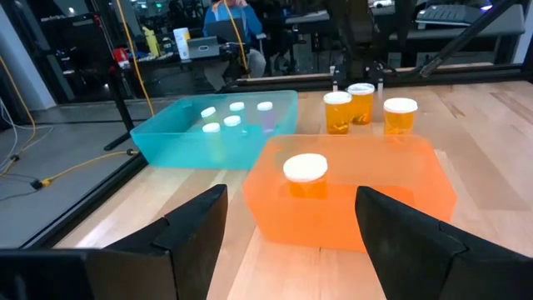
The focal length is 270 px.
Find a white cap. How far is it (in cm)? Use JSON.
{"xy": [306, 166], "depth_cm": 29.1}
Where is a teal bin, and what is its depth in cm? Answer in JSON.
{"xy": [171, 140], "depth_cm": 42.5}
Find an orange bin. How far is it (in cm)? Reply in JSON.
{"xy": [389, 163], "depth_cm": 34.0}
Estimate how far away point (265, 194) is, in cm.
31.6
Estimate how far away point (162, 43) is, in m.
2.436
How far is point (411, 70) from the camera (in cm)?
65.9
